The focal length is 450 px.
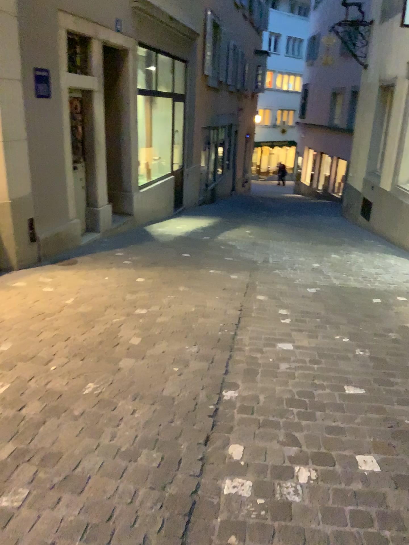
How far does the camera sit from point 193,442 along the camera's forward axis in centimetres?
209

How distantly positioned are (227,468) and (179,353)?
1.09 metres

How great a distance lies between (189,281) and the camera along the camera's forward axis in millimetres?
4555

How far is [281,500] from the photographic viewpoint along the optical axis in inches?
69.4

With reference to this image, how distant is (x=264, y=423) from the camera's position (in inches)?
89.1

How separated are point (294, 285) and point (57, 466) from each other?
327 cm

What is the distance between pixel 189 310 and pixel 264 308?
670mm

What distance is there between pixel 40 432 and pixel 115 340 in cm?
104

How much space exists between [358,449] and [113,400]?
47.8 inches

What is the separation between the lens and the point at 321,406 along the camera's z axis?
2420 mm

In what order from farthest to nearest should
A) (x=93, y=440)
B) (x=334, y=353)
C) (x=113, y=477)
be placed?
(x=334, y=353) → (x=93, y=440) → (x=113, y=477)

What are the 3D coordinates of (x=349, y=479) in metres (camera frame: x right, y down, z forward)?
(0.60, 0.88, 1.88)

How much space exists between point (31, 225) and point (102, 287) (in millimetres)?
1145

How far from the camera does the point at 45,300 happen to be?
3.68 metres

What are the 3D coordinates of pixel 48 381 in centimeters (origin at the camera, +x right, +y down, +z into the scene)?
(-85, 63, 249)

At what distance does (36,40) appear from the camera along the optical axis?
428 centimetres

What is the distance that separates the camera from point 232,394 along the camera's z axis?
8.30 ft

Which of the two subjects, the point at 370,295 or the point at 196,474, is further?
the point at 370,295

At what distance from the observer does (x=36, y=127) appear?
4473mm

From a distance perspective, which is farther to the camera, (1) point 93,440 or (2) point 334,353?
(2) point 334,353

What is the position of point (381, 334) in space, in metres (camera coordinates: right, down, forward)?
(1.34, 0.51, 3.43)

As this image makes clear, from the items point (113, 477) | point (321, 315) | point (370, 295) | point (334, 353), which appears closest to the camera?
point (113, 477)

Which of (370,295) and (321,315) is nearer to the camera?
(321,315)
